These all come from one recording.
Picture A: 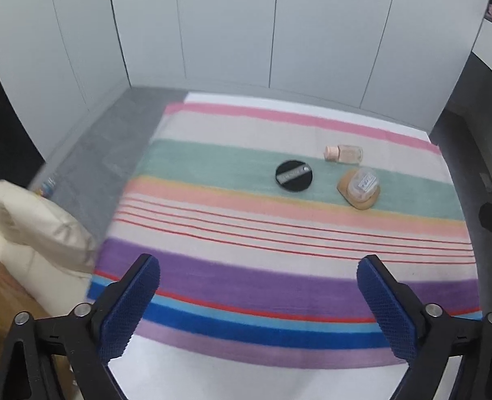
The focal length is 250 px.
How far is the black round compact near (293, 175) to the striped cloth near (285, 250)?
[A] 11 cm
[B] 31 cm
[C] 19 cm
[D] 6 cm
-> A
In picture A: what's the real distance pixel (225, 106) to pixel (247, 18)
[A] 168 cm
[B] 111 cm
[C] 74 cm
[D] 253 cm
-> C
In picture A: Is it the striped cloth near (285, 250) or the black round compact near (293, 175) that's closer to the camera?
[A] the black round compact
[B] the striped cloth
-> B
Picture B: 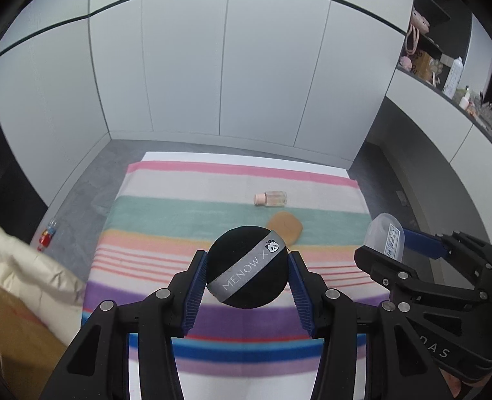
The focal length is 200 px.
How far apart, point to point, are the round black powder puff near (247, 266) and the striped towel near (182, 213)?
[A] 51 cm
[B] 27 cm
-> B
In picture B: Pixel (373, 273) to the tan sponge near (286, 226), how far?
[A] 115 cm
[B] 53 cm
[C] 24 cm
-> C
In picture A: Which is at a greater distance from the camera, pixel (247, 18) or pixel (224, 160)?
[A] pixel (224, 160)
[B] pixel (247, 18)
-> B
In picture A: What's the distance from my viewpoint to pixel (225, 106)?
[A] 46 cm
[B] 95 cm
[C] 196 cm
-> A
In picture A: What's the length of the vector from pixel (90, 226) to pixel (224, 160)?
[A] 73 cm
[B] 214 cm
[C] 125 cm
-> A
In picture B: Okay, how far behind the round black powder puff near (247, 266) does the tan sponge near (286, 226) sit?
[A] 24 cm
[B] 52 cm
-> A
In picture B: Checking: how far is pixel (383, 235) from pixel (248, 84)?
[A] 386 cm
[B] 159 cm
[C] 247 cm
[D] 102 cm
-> D
